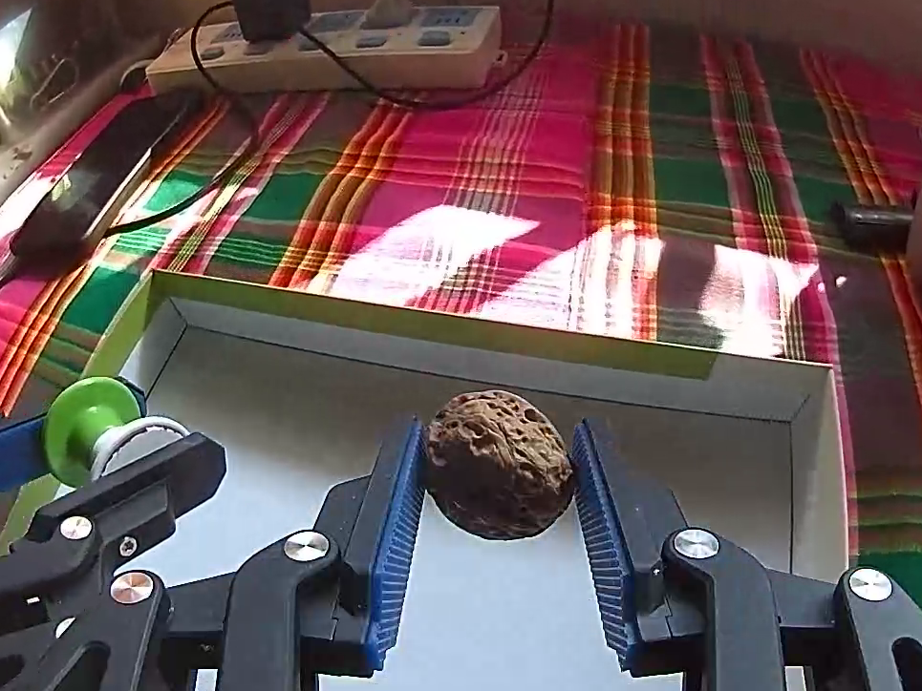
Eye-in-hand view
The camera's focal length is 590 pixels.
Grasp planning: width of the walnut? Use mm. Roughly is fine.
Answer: 31
